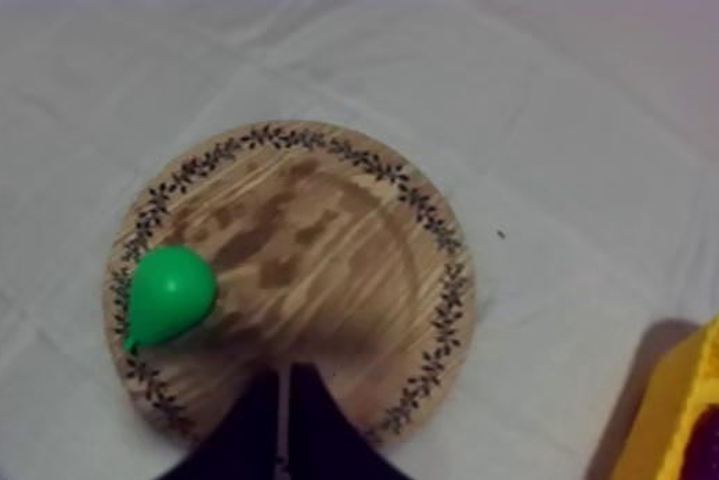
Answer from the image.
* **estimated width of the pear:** 6.5 cm
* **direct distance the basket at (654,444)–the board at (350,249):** 29.7 cm
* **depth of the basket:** 32.5 cm
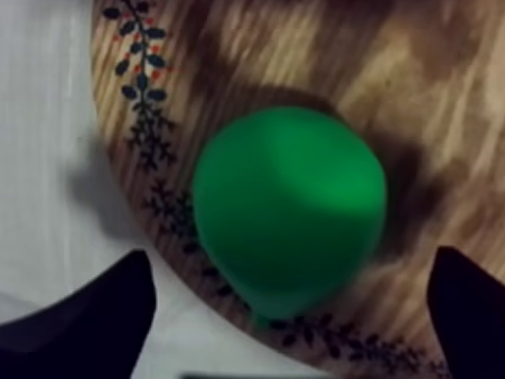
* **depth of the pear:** 12.8 cm
